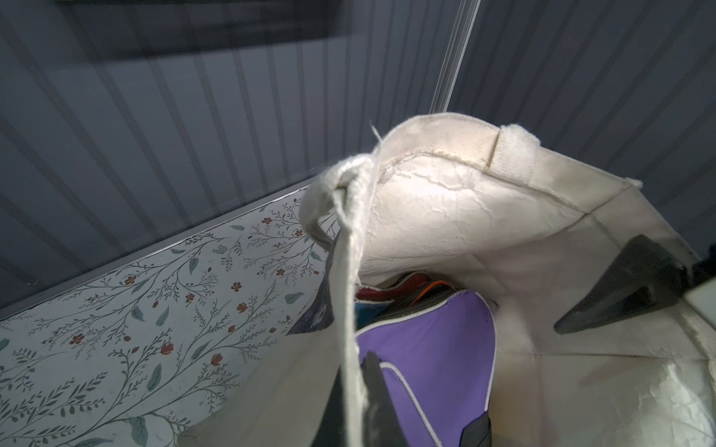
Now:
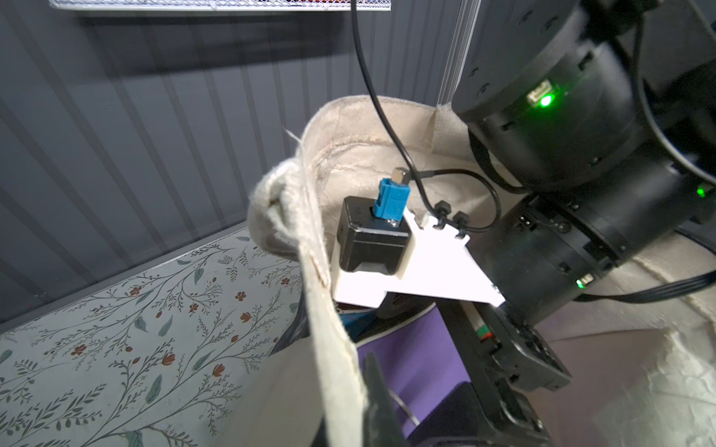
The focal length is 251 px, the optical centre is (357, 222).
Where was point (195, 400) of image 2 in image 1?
[195, 388]
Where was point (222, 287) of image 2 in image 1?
[217, 277]
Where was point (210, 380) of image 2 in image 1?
[208, 369]
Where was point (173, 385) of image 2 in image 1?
[172, 373]
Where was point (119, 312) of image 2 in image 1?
[114, 301]
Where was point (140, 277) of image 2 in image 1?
[134, 266]
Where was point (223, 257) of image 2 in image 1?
[218, 247]
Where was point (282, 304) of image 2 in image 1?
[277, 295]
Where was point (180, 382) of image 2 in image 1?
[180, 371]
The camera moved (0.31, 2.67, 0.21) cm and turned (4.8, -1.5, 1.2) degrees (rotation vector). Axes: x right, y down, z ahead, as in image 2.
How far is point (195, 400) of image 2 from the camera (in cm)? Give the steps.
Match in image 1: (195, 388)
Lens distortion: small, but non-square pixels can throw off triangulation
Depth ~ 32.0 cm
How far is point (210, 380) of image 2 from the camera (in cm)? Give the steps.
Match in image 1: (208, 369)
Lens distortion: small, but non-square pixels can throw off triangulation
Depth ~ 33.6 cm
